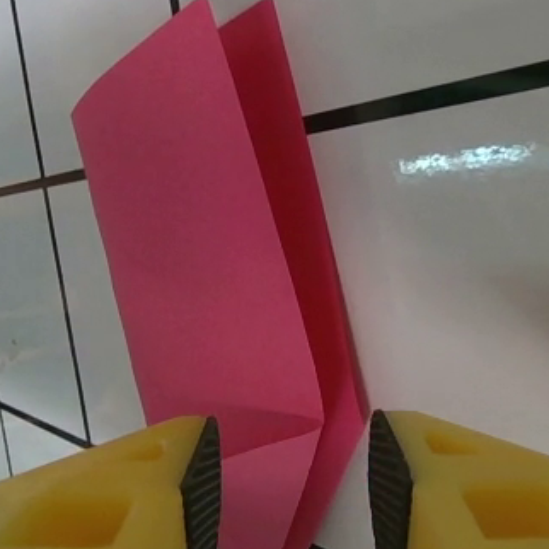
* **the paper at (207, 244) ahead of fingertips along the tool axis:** 7 centimetres
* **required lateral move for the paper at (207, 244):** left
